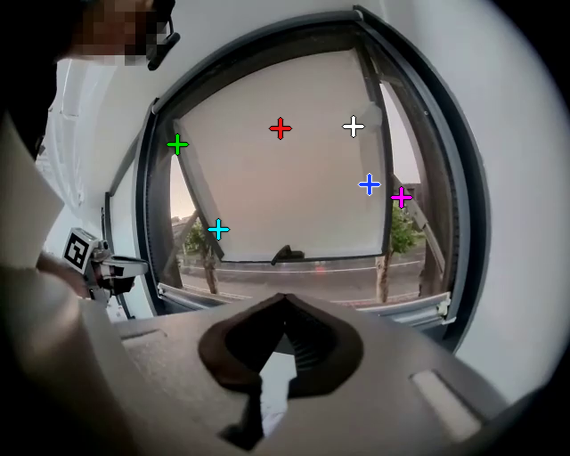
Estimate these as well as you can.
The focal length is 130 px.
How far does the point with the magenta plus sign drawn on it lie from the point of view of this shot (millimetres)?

309

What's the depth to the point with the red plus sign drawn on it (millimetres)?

392

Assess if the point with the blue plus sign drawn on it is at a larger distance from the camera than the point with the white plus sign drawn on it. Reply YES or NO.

YES

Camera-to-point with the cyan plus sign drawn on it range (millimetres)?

642

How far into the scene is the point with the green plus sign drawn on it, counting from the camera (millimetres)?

454

